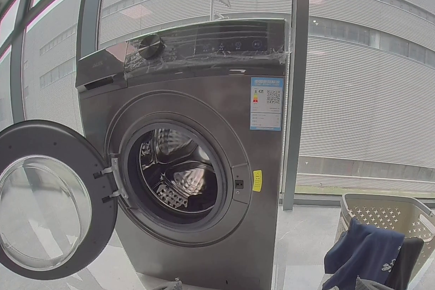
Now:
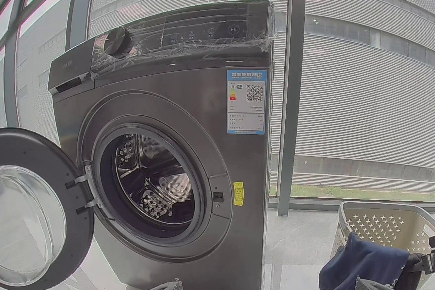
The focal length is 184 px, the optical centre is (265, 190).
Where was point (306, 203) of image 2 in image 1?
[310, 199]
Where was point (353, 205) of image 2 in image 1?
[354, 197]
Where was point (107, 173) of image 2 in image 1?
[132, 165]
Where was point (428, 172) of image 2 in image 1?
[428, 172]
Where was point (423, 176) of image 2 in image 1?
[423, 176]
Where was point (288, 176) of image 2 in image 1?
[292, 174]
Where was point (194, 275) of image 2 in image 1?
[209, 262]
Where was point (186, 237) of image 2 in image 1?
[207, 223]
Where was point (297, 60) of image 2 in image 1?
[302, 63]
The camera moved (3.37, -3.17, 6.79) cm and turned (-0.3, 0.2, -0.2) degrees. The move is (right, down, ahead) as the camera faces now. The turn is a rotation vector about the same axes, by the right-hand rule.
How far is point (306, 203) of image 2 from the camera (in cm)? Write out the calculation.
Match in image 1: (310, 199)
Lens distortion: small
With the camera's turn undone = (310, 199) rotated by (0.3, -0.2, 0.2) degrees = (309, 198)
Disparity in y = 198 - 203 = -5 px, too small to triangulate
Depth by eye ≈ 120.4 cm
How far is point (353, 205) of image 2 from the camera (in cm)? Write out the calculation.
Match in image 1: (354, 197)
Lens distortion: too large to triangulate
Depth by eye ≈ 62.1 cm
